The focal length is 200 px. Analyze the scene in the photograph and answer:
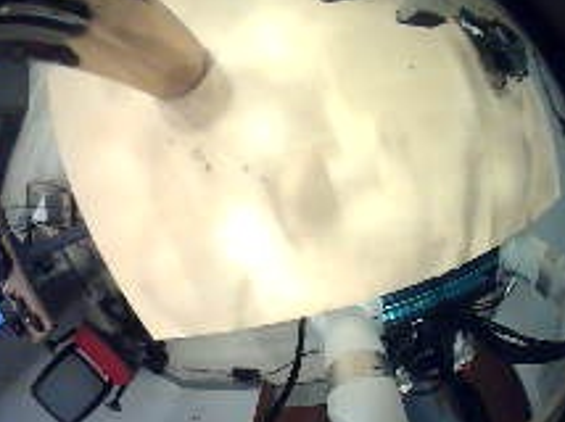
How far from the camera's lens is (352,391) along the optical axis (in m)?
0.17

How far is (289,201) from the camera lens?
0.28 m

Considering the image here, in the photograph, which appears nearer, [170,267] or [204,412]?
[170,267]

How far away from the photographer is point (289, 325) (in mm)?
1150

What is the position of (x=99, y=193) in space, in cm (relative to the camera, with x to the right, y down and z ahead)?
(-34.2, -5.1, 27.8)

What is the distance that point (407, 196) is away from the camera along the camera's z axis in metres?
0.27

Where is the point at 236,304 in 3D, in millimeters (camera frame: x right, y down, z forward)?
(-76, 163, 311)

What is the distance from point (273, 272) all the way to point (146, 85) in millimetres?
307

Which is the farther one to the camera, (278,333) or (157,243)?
(278,333)

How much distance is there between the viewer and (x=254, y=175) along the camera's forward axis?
0.889 feet

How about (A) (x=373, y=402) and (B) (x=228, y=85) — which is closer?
(A) (x=373, y=402)

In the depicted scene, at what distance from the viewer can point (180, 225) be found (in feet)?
0.94

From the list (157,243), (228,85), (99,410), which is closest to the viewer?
(228,85)

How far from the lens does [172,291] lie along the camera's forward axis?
12.24 inches

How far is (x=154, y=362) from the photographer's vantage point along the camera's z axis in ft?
3.94

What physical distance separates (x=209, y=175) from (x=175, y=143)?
0.07 meters

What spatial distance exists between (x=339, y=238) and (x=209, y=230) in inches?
7.56

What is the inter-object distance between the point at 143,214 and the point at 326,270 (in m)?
0.31

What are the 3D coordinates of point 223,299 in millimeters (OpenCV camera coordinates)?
(-100, 154, 309)

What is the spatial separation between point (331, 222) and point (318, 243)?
35 millimetres

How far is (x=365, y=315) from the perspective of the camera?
12.86 inches

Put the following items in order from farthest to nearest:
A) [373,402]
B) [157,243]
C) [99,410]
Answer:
[99,410] > [157,243] > [373,402]

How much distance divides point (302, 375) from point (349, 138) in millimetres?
1650
